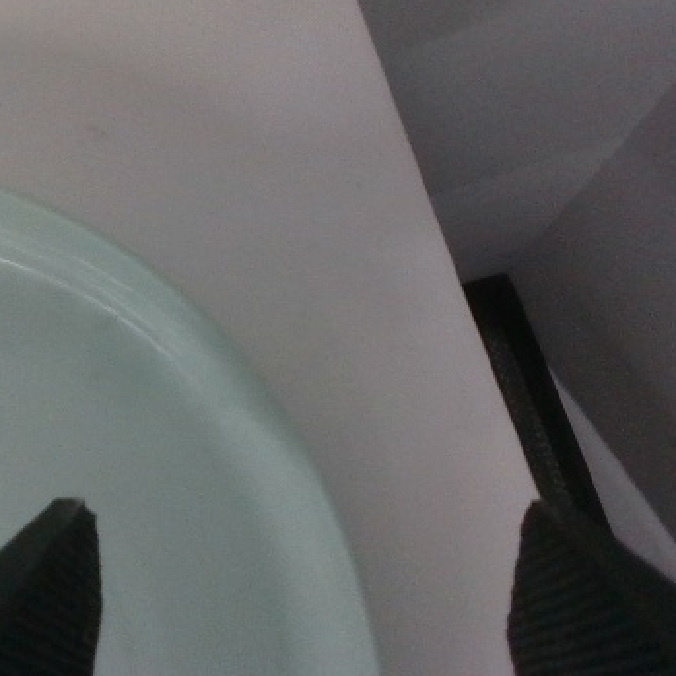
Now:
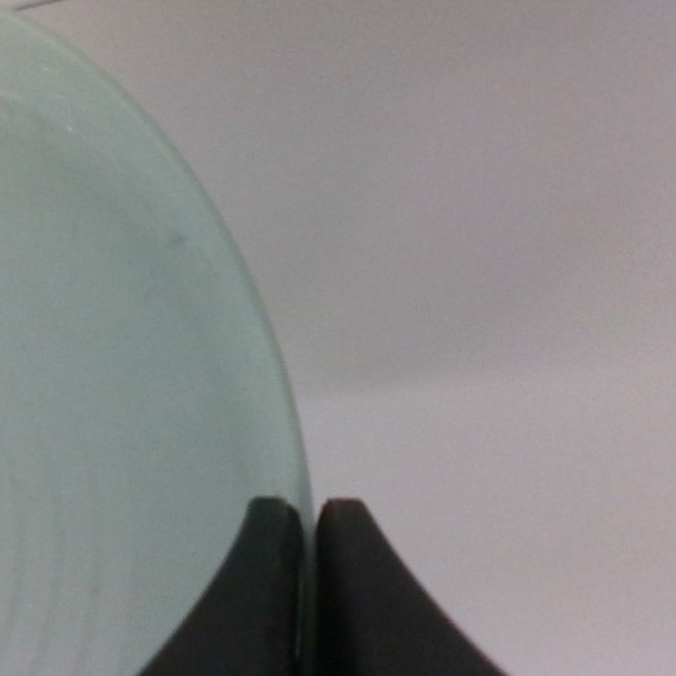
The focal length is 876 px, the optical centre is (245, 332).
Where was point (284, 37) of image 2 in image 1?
out of view
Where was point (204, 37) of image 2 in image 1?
out of view
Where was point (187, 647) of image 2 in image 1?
on the gripper
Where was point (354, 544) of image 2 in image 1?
on the gripper
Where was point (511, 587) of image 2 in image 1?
out of view
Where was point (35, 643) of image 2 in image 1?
out of view
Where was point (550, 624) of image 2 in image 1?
out of view
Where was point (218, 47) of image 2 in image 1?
out of view
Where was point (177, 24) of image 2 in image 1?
out of view
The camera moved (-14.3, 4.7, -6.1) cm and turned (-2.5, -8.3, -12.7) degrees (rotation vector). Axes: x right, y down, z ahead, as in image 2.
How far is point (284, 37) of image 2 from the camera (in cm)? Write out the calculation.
In image 1: out of view, so can't triangulate
Depth by eye ≈ 25.2 cm
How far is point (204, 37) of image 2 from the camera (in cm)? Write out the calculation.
In image 1: out of view, so can't triangulate
Depth by eye ≈ 25.9 cm
